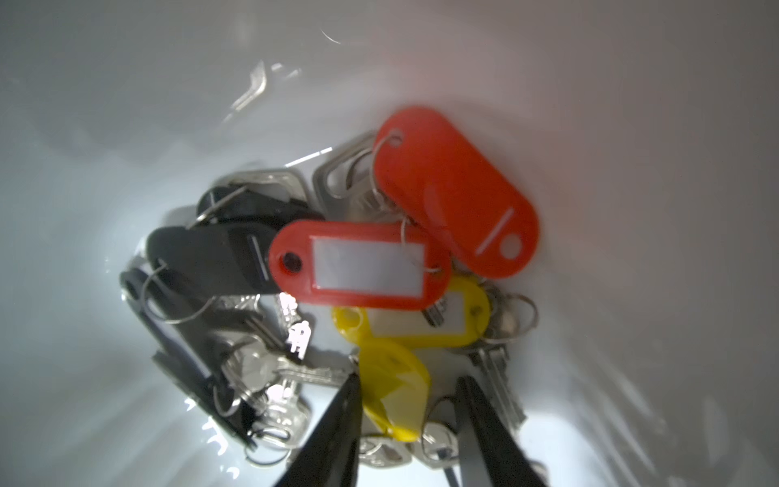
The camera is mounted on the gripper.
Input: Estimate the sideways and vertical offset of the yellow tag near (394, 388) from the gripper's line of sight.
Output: Left 0.1 inches, then up 0.4 inches
